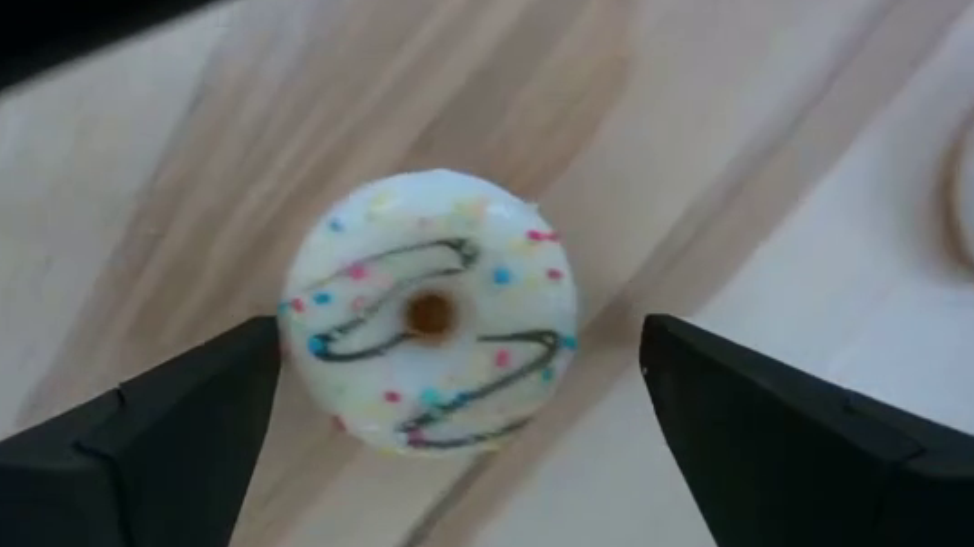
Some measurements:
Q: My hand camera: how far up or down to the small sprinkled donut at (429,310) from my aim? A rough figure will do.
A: 1 centimeter up.
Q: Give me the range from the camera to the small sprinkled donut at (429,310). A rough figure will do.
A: Approx. 10 centimeters.
